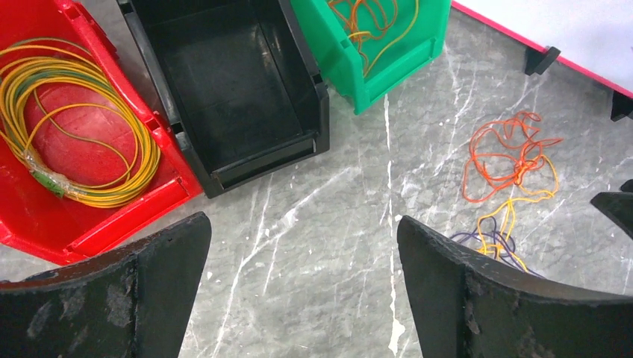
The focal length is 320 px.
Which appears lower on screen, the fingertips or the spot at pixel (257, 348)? The spot at pixel (257, 348)
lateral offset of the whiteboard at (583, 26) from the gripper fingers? Right by 313 mm
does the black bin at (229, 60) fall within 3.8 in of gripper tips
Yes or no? No
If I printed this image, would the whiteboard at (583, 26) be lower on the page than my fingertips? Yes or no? No
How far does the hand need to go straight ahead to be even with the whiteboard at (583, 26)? Roughly 294 mm
